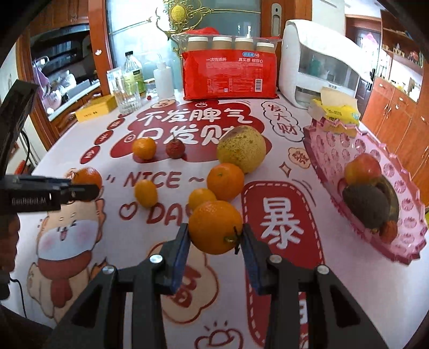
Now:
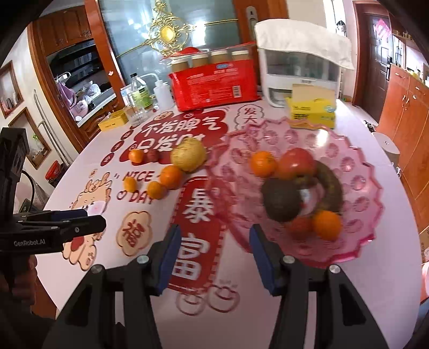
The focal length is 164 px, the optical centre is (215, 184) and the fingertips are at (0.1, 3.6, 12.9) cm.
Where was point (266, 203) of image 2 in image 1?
[356, 209]
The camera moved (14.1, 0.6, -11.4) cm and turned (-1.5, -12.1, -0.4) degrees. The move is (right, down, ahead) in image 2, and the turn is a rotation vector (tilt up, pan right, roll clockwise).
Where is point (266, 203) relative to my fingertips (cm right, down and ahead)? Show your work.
Match in image 1: (356, 209)
Lens distortion: too large to triangulate
Estimated depth ~ 21.3 cm
Right of the camera ~ 6.9 cm
Down from the camera ~ 2.6 cm
Offset = (right, down, depth) - fingertips = (6.9, 2.6, 21.3) - (0.1, 3.6, 12.9) = (6.8, -1.0, 8.4) cm
Between the fingers? no
